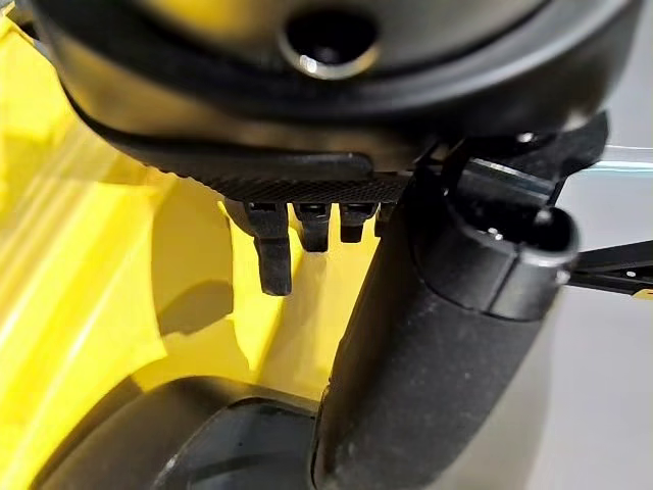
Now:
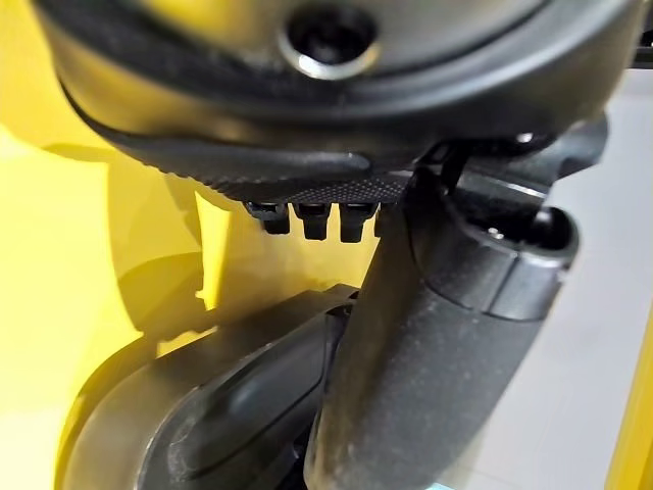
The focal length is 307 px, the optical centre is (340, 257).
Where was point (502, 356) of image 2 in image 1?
on the gripper
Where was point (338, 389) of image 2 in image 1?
on the gripper
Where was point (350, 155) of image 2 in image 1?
on the gripper
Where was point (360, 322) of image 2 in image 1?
on the gripper
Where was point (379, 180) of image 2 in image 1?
on the gripper
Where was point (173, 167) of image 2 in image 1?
on the gripper
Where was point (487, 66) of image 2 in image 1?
on the gripper
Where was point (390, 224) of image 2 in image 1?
on the gripper
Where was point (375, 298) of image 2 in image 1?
on the gripper
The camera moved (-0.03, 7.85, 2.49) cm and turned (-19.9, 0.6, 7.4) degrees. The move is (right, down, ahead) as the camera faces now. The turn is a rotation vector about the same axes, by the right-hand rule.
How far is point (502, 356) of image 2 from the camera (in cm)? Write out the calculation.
Match in image 1: it moves with the camera, so can't triangulate
Depth by eye: about 6.2 cm
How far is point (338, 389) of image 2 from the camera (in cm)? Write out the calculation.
Match in image 1: it moves with the camera, so can't triangulate
Depth by eye: about 8.2 cm
